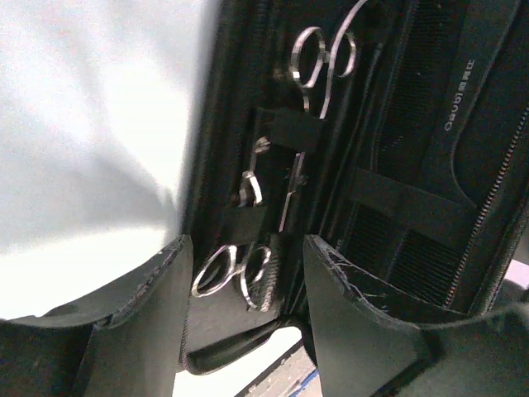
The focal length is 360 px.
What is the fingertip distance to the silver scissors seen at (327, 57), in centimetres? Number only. 10.1
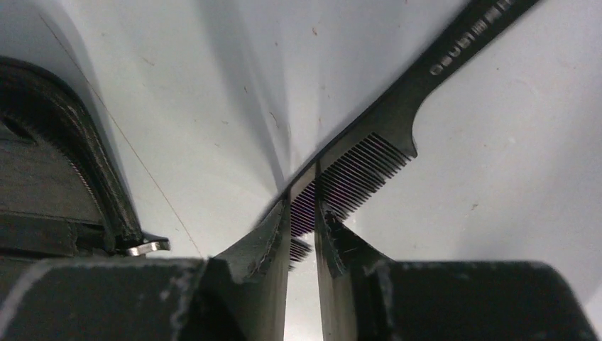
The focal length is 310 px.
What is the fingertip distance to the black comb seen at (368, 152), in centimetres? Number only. 4.2
